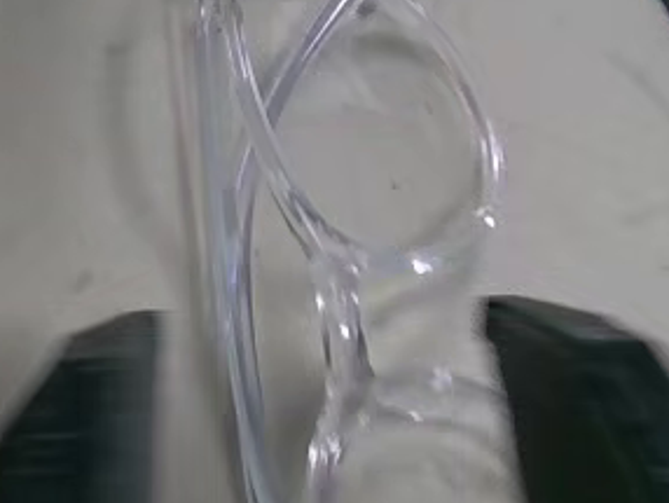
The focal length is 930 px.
quick q: the spot at pixel (228, 200) under 0.2 m from the cam? (yes/no)
yes

quick q: the spot at pixel (382, 45) under 0.2 m from the cam? (yes/no)
yes

quick q: the spot at pixel (450, 288) under 0.08 m from the cam? (yes/no)
no

quick q: the spot at pixel (616, 195) under 0.068 m from the cam? (yes/no)
no

quick q: the spot at pixel (54, 19) under 0.1 m from the cam? (yes/no)
no

quick q: the spot at pixel (639, 73) under 0.1 m from the cam? (yes/no)
no

